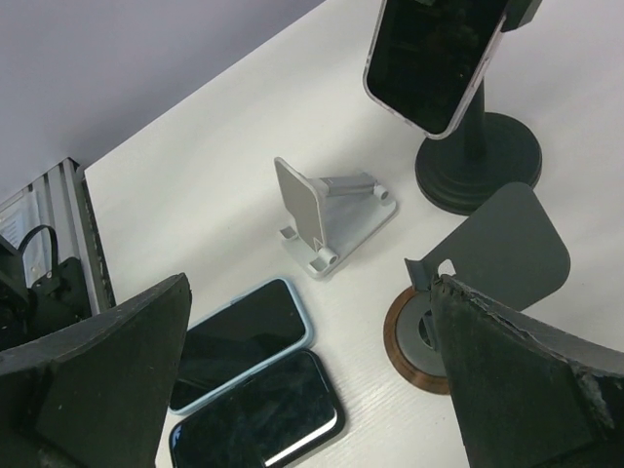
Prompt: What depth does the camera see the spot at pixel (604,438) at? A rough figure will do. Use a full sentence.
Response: In this image, the depth of the spot at pixel (604,438) is roughly 61 millimetres.

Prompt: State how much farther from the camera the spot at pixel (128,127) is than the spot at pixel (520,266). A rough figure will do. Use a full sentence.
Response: Behind the spot at pixel (520,266), at a greater camera distance, sits the spot at pixel (128,127), by 448 millimetres.

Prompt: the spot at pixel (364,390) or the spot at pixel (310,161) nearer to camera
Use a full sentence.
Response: Of the spot at pixel (310,161) and the spot at pixel (364,390), the one nearer the lens is the spot at pixel (364,390).

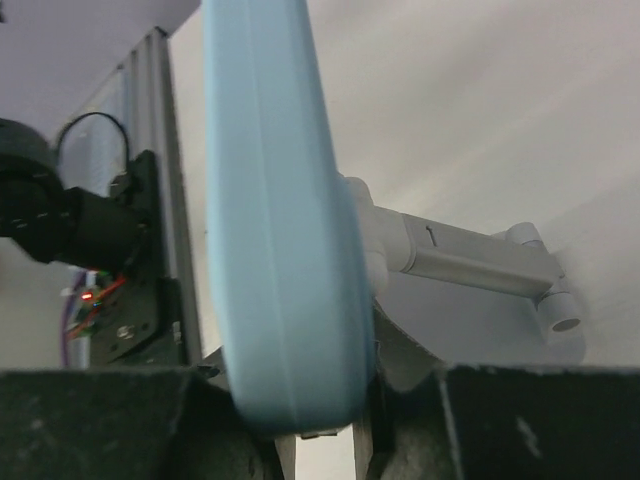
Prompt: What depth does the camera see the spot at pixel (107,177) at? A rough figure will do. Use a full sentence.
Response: In this image, the depth of the spot at pixel (107,177) is roughly 477 millimetres.

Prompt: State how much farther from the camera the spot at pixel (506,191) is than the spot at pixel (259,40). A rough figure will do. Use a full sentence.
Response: Behind the spot at pixel (259,40), at a greater camera distance, sits the spot at pixel (506,191), by 134 millimetres.

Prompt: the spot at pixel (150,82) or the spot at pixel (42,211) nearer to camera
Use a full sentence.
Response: Of the spot at pixel (42,211) and the spot at pixel (150,82), the one nearer the lens is the spot at pixel (42,211).

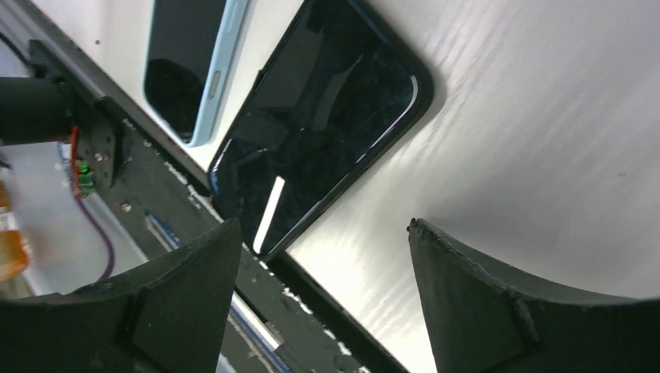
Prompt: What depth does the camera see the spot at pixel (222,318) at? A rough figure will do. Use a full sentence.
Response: In this image, the depth of the spot at pixel (222,318) is roughly 121 millimetres.

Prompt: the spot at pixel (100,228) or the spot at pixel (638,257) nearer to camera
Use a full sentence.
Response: Of the spot at pixel (638,257) and the spot at pixel (100,228), the one nearer the lens is the spot at pixel (638,257).

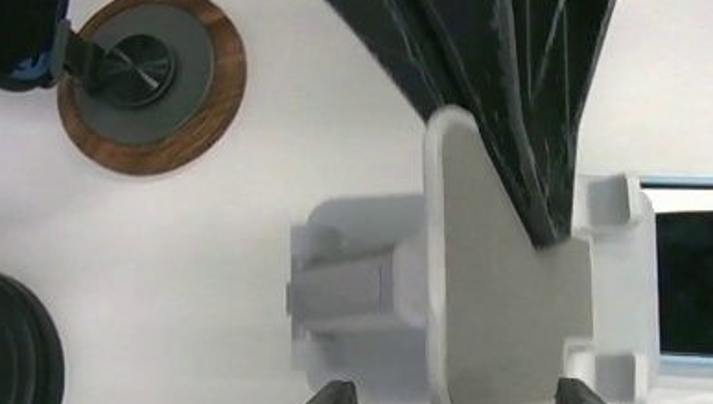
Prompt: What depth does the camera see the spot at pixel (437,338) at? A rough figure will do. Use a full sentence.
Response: In this image, the depth of the spot at pixel (437,338) is roughly 148 millimetres.

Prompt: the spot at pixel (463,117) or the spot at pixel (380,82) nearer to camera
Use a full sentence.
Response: Of the spot at pixel (380,82) and the spot at pixel (463,117), the one nearer the lens is the spot at pixel (463,117).

